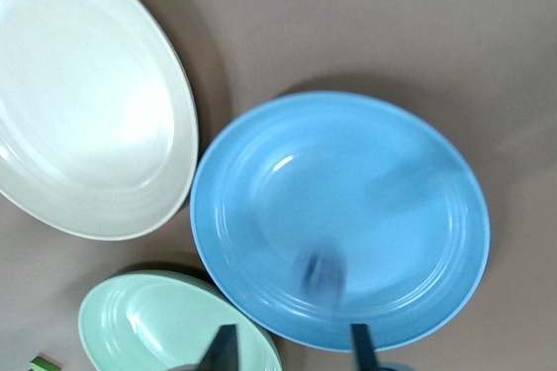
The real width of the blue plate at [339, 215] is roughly 0.192 metres.
